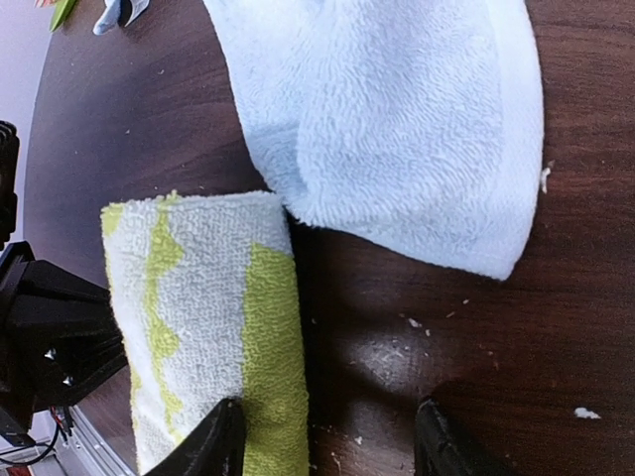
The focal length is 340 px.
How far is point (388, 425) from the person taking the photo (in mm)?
100

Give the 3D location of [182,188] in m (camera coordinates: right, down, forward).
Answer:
(-0.068, -0.023, 0.153)

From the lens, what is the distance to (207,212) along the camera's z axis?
3.34 inches

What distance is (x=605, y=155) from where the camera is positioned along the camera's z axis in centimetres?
6.5

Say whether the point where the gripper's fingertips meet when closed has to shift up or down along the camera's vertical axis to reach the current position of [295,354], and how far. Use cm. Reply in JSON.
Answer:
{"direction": "up", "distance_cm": 1.8}

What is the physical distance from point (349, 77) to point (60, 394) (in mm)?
192

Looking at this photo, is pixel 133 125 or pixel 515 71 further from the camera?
pixel 133 125

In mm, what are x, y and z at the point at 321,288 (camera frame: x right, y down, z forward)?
(0, 17, 112)

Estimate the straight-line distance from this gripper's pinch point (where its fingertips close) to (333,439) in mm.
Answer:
29

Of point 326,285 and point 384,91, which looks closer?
point 384,91

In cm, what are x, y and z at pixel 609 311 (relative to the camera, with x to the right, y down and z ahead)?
(7.6, 2.0, 6.5)

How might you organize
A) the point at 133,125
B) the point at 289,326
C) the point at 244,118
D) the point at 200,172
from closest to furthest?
the point at 289,326
the point at 244,118
the point at 200,172
the point at 133,125

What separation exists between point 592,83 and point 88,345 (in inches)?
9.13

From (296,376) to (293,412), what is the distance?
0.01 m

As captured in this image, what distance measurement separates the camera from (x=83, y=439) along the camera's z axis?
0.31 metres

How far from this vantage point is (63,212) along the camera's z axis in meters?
0.28

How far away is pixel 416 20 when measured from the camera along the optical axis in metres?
0.08

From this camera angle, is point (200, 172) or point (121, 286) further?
point (200, 172)

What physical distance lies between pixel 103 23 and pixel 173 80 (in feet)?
0.40

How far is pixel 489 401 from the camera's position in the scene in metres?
0.08

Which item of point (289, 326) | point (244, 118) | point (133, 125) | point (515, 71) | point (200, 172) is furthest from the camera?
point (133, 125)

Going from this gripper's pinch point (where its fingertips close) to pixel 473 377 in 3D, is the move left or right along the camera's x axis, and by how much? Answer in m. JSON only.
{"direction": "right", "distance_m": 0.042}

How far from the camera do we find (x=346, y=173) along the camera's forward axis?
3.31 inches

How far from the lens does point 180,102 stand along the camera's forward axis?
0.16 meters

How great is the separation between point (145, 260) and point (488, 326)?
0.314ft

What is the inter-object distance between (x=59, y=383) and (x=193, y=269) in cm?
12.6

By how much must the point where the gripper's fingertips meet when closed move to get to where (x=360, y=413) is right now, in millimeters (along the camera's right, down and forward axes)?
(12, 7, 13)
